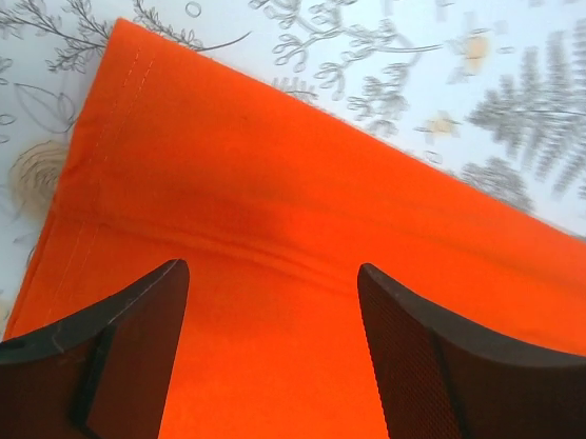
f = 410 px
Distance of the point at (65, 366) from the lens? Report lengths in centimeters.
~6 cm

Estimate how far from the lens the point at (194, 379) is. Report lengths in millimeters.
~212 mm

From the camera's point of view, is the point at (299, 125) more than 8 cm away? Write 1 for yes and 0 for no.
1

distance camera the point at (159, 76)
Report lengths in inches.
~7 in

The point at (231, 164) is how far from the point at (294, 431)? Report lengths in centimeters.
~16 cm

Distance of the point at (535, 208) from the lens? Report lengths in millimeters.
~255 mm

